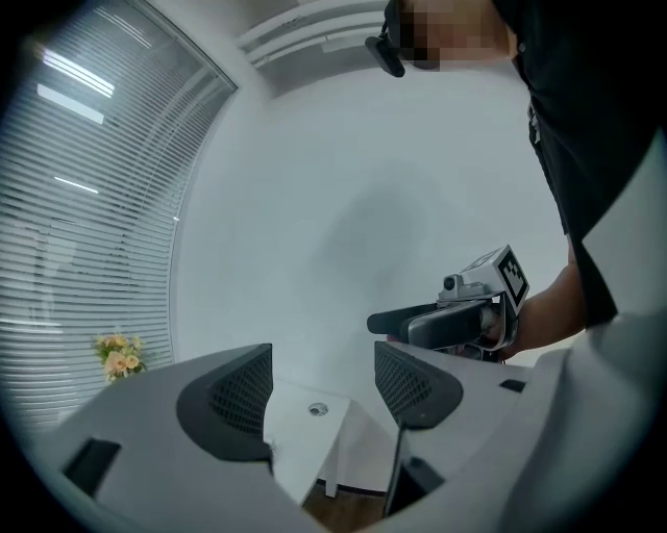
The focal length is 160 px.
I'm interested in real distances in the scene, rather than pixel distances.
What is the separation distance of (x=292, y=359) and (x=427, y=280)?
1.867ft

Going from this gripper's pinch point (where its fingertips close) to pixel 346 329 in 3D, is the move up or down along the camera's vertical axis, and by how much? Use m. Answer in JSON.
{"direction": "down", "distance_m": 0.165}

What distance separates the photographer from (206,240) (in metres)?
0.599

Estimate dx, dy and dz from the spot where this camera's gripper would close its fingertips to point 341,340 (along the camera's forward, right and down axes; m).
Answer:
(0.407, 0.023, 0.207)

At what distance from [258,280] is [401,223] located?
59.0 cm

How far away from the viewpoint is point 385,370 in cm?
8.2

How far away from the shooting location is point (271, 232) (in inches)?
24.29

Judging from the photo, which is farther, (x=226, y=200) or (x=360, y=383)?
(x=226, y=200)

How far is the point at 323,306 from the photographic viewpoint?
54.3 cm

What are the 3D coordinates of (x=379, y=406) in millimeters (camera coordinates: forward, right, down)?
(451, 175, 518)

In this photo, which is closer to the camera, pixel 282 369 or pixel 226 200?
pixel 282 369

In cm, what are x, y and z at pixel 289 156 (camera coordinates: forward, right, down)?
(66.9, -21.4, -54.7)

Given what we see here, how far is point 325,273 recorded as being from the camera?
55.8 centimetres

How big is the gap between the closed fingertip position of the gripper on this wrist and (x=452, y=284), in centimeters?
16.7

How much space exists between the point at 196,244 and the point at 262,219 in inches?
12.57

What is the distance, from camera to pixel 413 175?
1.759ft

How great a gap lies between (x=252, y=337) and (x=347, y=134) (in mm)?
1033

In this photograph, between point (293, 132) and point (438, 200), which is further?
point (293, 132)

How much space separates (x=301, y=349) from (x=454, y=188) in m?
0.860

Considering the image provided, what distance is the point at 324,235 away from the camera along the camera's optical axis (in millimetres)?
576

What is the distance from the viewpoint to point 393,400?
69 mm

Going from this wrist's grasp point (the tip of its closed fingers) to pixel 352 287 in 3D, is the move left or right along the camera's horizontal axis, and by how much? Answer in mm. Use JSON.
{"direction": "right", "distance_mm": 63}

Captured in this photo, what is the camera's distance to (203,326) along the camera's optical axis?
552 millimetres

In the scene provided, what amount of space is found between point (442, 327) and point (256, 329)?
0.647 metres

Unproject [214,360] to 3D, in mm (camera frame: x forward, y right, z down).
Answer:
(52, -51, 41)
